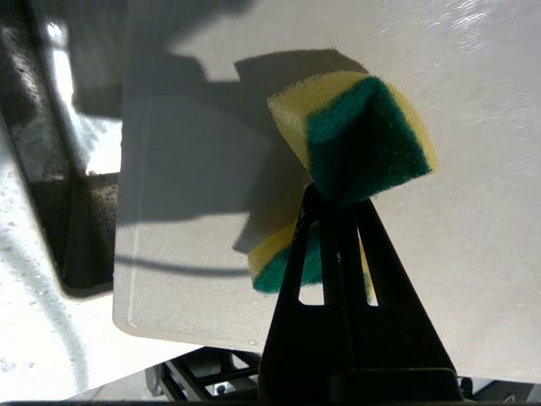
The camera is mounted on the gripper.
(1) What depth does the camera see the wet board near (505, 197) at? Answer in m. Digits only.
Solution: 0.174
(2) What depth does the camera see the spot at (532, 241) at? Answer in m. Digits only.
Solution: 0.190
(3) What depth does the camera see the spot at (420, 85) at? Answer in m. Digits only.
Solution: 0.143
